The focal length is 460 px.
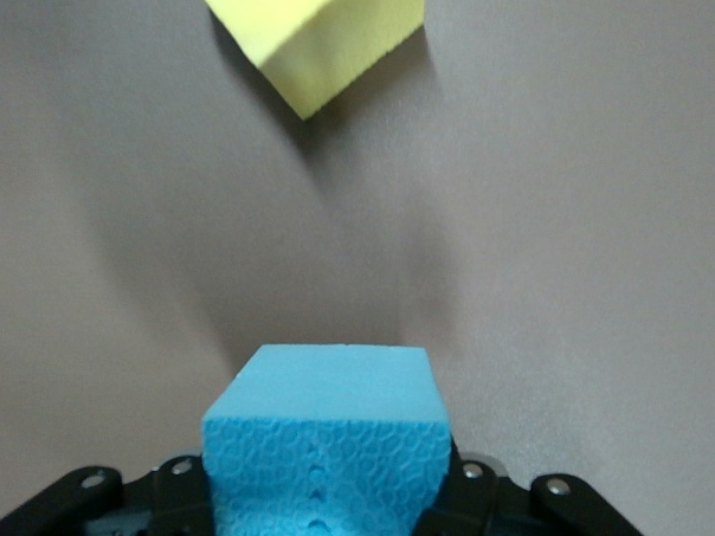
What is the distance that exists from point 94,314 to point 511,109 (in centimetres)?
19.3

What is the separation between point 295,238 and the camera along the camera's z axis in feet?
0.616

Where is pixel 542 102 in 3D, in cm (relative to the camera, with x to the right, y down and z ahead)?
(7.1, -6.4, 17.4)

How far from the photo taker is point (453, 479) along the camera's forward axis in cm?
10.9

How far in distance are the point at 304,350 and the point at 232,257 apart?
61mm

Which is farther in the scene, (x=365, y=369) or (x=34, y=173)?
(x=34, y=173)

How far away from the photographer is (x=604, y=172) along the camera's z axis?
174 mm

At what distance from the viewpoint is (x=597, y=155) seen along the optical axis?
174 mm

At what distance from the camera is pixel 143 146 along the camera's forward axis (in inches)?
7.49

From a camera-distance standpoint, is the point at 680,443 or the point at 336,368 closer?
the point at 336,368

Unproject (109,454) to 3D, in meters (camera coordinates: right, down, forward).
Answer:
(-0.110, 0.083, 0.204)

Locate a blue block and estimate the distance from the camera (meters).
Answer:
(324,436), 0.103 meters

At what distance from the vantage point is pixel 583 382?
0.182 meters

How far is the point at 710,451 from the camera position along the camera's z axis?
0.180 meters

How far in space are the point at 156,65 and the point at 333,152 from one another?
0.080 m

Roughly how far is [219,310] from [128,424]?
6.7cm

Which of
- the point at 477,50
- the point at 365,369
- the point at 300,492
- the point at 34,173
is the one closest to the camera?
the point at 300,492

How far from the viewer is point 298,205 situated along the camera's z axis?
18.7 cm
